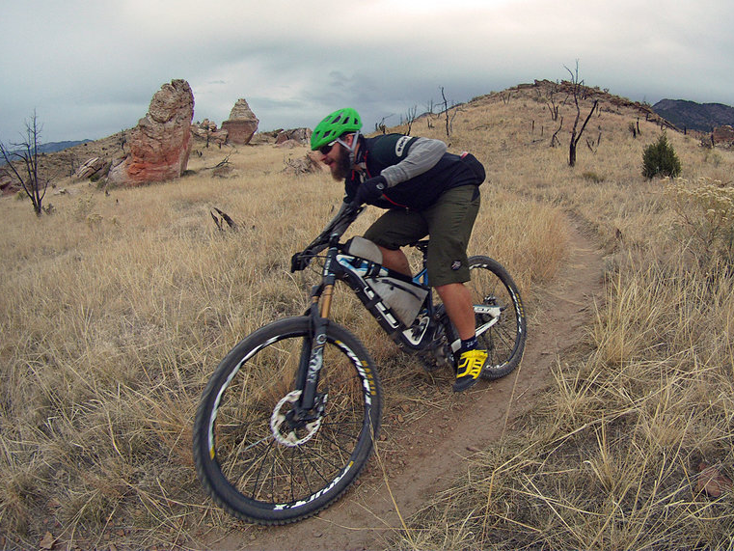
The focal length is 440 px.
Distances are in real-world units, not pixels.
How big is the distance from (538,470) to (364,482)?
3.24 ft

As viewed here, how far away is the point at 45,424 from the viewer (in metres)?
2.99

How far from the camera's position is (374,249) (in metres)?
2.84

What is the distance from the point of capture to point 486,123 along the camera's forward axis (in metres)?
31.3

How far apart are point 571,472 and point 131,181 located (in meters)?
24.8

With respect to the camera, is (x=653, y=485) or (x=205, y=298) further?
(x=205, y=298)

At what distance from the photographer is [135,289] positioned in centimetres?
494

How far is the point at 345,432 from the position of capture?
2.92m

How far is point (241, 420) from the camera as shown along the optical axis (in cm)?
284

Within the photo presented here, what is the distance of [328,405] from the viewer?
3.01 metres

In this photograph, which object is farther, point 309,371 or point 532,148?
point 532,148

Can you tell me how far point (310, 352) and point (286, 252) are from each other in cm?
400

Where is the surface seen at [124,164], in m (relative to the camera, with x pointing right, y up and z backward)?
(-12.96, 5.95, -23.58)

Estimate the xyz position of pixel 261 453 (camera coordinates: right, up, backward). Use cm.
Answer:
(-64, -109, -269)

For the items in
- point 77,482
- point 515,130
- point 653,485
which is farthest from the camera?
point 515,130

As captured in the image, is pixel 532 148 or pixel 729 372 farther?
pixel 532 148

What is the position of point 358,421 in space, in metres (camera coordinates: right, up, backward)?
(-0.06, -0.99, -2.96)

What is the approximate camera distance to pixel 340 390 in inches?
123

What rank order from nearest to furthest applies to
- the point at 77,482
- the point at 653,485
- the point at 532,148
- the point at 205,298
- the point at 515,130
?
the point at 653,485
the point at 77,482
the point at 205,298
the point at 532,148
the point at 515,130

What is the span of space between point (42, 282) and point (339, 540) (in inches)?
219

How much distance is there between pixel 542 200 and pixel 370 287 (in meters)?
9.62

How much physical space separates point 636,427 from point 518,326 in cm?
165

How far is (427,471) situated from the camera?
2.60 meters
